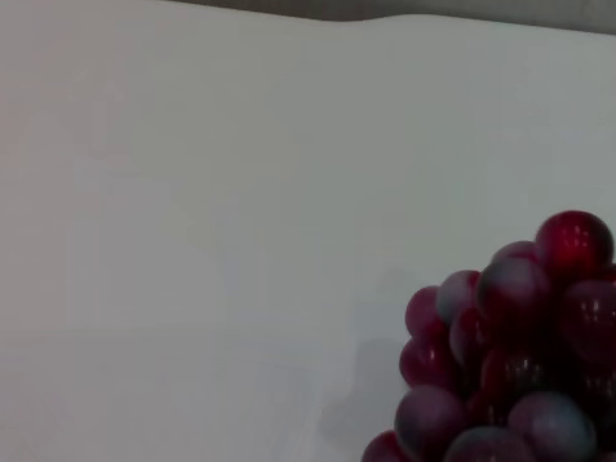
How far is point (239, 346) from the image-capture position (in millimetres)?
282

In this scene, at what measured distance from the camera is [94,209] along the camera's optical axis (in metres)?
0.34

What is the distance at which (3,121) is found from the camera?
383 millimetres

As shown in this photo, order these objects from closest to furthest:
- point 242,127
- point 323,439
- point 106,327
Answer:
point 323,439 → point 106,327 → point 242,127

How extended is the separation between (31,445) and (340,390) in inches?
3.91

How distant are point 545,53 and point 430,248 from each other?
179 millimetres

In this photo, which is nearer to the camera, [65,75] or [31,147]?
[31,147]

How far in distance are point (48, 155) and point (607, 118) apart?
0.902 ft

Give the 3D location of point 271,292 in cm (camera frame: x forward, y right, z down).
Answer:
(30.2, -1.4, 2.4)

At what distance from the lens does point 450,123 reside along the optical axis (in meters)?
0.39

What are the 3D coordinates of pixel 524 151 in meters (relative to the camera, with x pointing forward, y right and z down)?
(0.375, 0.105, -0.038)

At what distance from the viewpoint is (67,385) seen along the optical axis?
10.55 inches

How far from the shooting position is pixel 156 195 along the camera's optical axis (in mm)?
344

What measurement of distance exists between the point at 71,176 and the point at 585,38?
11.62 inches

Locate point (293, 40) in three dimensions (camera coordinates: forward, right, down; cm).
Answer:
(44.6, -0.8, -10.9)

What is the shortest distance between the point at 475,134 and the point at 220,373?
18.6cm

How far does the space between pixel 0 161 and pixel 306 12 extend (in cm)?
21.6

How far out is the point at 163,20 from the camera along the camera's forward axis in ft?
1.51

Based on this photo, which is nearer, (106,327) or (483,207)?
(106,327)

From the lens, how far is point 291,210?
0.34m

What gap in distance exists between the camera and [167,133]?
14.93 inches

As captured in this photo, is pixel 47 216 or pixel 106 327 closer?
pixel 106 327

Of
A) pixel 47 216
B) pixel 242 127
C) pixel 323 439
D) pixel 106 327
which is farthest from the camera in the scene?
pixel 242 127
